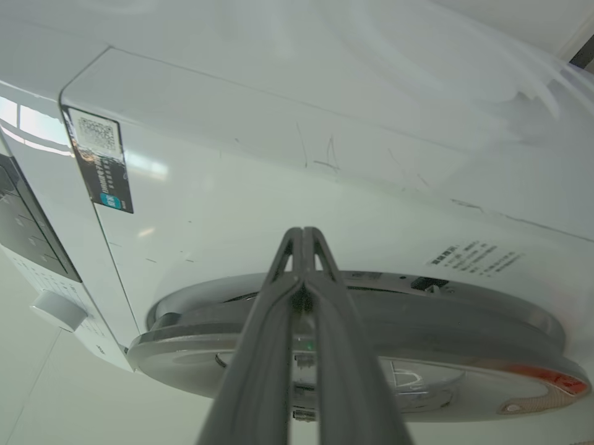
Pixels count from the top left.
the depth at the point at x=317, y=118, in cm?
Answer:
I'd say 18.6 cm.
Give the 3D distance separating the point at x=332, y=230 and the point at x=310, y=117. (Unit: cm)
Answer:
roughly 6.9 cm
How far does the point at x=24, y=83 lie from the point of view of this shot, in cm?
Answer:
13.3 cm.
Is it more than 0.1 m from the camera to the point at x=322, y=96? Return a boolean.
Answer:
True
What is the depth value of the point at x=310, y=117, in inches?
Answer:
The depth is 7.2 in.
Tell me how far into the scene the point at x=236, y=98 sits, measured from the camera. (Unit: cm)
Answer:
Approximately 17.3 cm.
